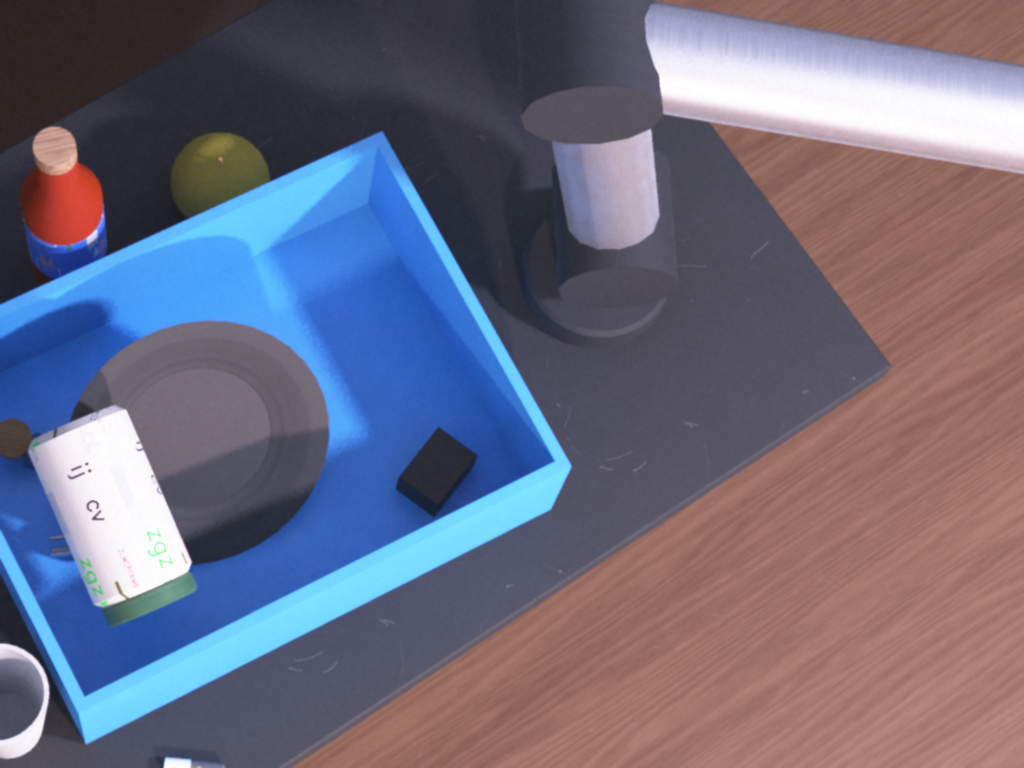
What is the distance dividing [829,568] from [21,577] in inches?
52.71

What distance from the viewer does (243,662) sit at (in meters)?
1.931

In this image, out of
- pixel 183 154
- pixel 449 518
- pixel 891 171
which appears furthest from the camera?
pixel 891 171

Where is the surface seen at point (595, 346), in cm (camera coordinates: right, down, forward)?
(6.7, -3.0, 204.2)

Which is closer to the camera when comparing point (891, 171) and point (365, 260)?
point (365, 260)

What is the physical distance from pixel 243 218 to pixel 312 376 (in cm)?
13.6

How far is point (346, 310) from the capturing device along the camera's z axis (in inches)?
80.06

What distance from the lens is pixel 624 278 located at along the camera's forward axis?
6.320ft

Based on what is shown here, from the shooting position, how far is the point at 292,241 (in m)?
2.047

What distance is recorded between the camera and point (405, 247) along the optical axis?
2016 millimetres

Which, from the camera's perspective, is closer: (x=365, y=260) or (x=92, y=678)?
(x=92, y=678)

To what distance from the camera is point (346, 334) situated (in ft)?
6.651

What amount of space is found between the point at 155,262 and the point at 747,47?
533 mm

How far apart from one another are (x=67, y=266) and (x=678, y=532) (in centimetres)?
115.6

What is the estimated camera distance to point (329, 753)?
2.814 m

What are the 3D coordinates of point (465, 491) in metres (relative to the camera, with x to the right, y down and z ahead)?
(-0.036, 0.084, 1.998)

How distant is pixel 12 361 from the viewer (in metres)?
1.975

